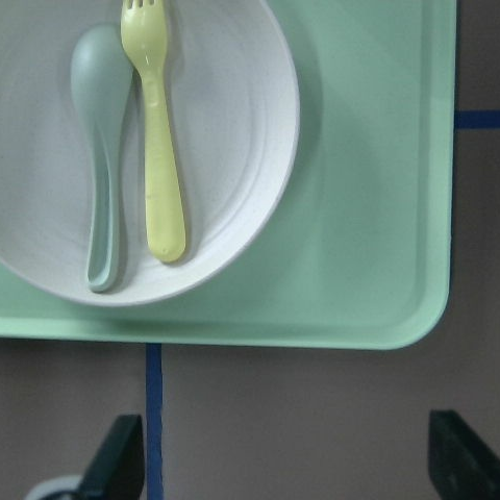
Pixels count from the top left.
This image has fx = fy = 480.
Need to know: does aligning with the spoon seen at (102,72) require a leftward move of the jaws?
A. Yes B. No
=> A
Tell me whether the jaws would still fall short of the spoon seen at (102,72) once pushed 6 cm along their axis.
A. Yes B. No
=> A
